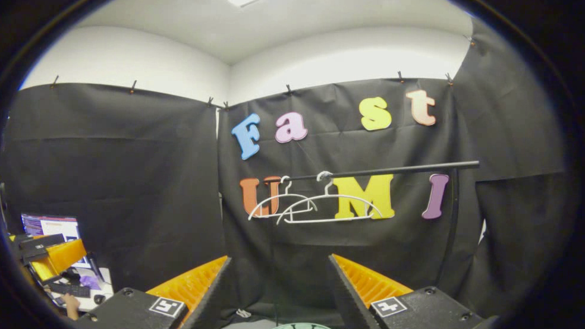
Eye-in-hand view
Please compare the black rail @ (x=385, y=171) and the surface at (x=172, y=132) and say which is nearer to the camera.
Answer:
black rail @ (x=385, y=171)
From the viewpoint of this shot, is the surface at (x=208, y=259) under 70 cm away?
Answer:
No.
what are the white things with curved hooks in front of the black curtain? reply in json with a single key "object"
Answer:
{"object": "clothes hangers"}
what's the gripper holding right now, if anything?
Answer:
nothing, it's empty
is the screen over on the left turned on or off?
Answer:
it's turned on.
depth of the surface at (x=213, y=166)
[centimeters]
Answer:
136.9
